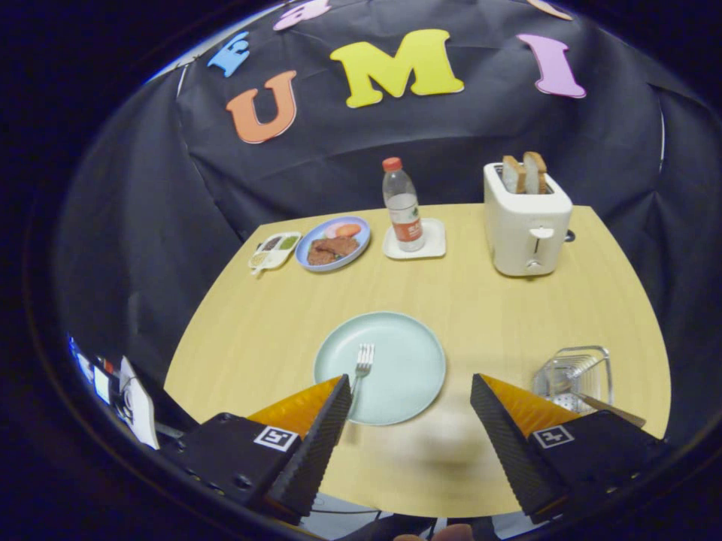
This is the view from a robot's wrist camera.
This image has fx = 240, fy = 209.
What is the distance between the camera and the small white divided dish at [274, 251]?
0.663 m
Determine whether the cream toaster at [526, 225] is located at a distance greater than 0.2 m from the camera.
Yep
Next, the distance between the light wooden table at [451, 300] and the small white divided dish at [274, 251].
0.503 m
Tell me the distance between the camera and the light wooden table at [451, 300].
0.396 m
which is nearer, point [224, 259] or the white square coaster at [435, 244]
The white square coaster at [435, 244]
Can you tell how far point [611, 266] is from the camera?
0.292 m
